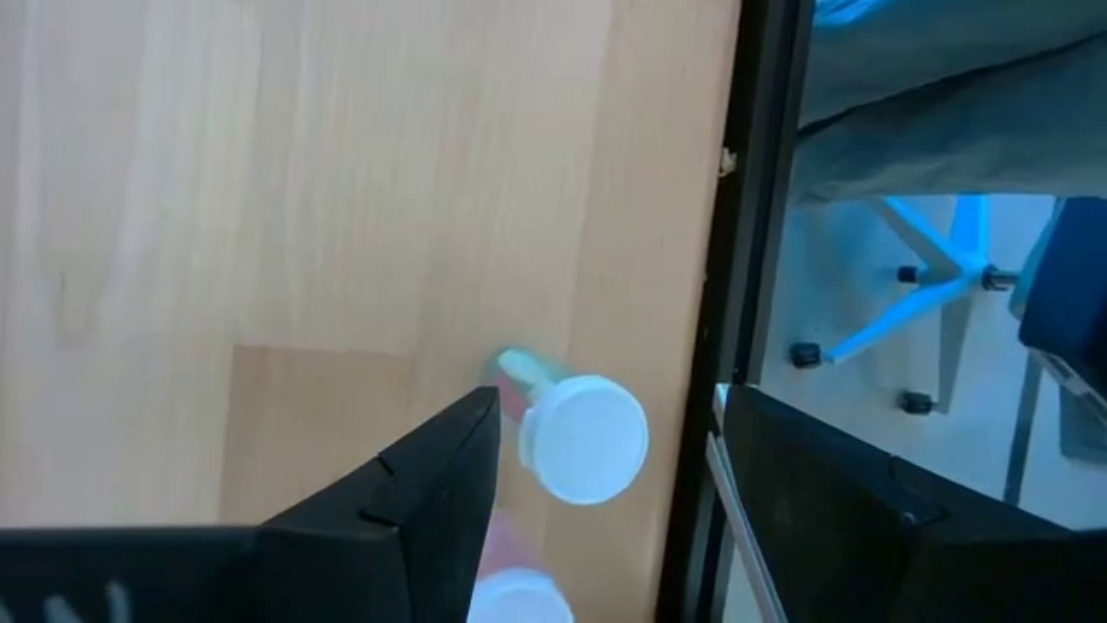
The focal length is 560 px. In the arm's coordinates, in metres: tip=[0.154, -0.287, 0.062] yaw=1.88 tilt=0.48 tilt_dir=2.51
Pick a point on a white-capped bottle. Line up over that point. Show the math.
White-capped bottle: at (585, 438)
Spot straight below the gripper: (594, 406)
Offset right in the image: about -0.002 m
Offset up in the image: about -0.007 m
Image right, in the arm's axes = (cos(yaw), sin(yaw)) = (cos(1.88), sin(1.88)) = (-0.304, 0.953)
Image up, in the arm's axes = (-sin(yaw), cos(yaw)) = (-0.953, -0.304)
Move = offset right * image right + offset up * image up = -0.002 * (-0.304, 0.953) + (-0.007) * (-0.953, -0.304) = (0.007, 0.000) m
Target = tip + move = (0.154, -0.287) + (0.007, 0.000) = (0.161, -0.287) m
Length of the move = sqrt(0.007^2 + 0.000^2) = 0.007 m
Lined up before the move (within 0.02 m)? 0.007 < 0.02, so yes
